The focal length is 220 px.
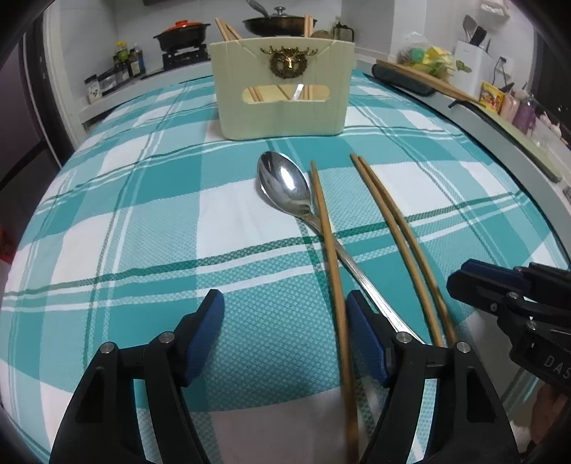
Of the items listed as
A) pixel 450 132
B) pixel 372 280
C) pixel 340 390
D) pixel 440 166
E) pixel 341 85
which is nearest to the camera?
pixel 340 390

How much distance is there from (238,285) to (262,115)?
0.611 feet

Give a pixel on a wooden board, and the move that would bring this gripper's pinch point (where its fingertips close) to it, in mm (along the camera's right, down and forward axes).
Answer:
[437, 82], offset (362, -395, 195)

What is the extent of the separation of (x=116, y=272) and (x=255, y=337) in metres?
0.12

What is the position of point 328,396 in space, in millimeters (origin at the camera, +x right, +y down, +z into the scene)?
(23, 81, 88)

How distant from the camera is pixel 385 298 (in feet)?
0.40

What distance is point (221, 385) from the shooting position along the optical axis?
0.09 m

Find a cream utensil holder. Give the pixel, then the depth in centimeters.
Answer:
(282,89), 20.3 centimeters

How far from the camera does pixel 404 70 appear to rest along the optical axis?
1.298 ft

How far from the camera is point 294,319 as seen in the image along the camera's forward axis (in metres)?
0.12

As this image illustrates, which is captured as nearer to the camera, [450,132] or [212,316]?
[212,316]

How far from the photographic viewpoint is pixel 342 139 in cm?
24.2

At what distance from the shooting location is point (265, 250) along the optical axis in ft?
0.47

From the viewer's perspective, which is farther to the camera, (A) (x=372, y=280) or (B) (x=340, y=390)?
(A) (x=372, y=280)

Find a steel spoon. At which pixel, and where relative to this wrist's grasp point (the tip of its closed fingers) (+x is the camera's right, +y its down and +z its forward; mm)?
(286, 186), offset (2, -72, 30)

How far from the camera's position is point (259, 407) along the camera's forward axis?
0.09 meters

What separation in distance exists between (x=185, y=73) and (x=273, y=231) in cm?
67.4

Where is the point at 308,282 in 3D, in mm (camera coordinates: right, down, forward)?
(15, 28, 129)

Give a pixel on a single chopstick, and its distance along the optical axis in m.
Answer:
[330,250], 0.137 m

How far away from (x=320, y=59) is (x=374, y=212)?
166 mm

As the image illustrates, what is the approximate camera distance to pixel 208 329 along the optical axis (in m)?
0.09
